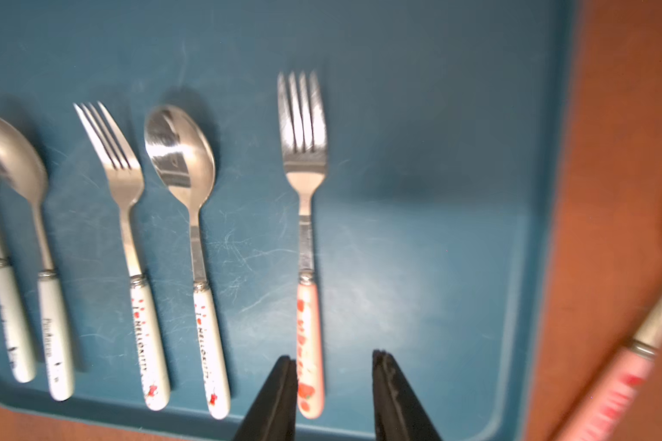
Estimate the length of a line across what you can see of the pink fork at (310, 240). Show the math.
Physical span ≈ 18.3 cm
Edges: (299, 73), (322, 411)
Apparent span = √((322 - 299)² + (411 - 73)²) = 339 px
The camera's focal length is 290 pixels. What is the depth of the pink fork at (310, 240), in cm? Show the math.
Depth = focal length × physical span / apparent span = 290 × 18.3 / 339 = 15.7 cm
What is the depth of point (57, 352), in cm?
19.0
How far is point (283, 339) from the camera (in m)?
0.180
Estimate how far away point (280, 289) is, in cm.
17.4
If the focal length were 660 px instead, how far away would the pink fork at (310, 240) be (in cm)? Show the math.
Depth = focal length × physical span / apparent span = 660 × 18.3 / 339 = 35.6 cm
